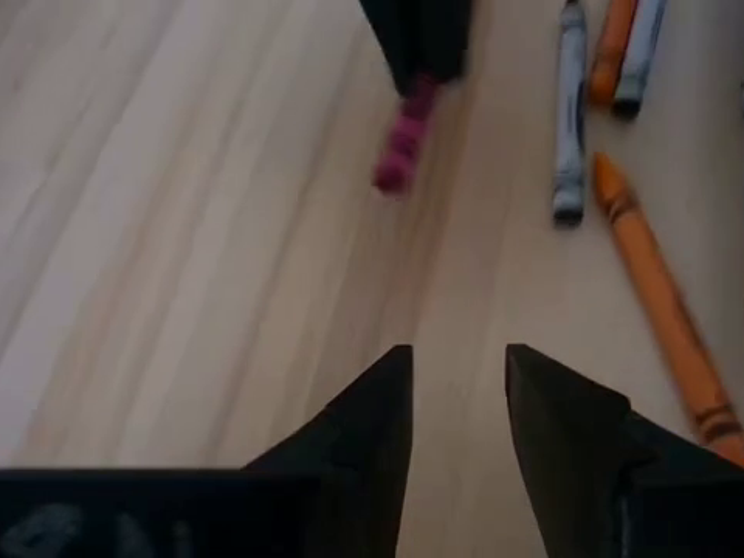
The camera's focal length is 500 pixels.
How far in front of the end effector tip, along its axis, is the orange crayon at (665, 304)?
2.2 cm
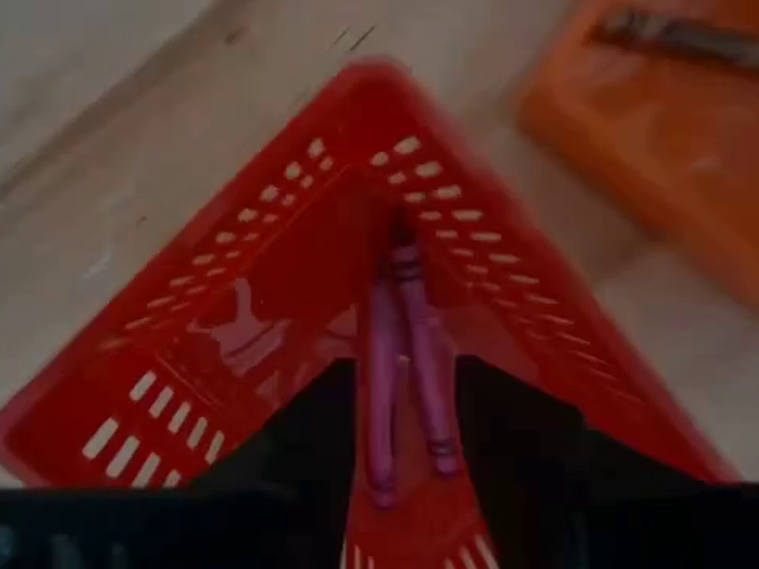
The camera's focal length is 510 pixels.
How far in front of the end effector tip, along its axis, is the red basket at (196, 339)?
4.7 cm
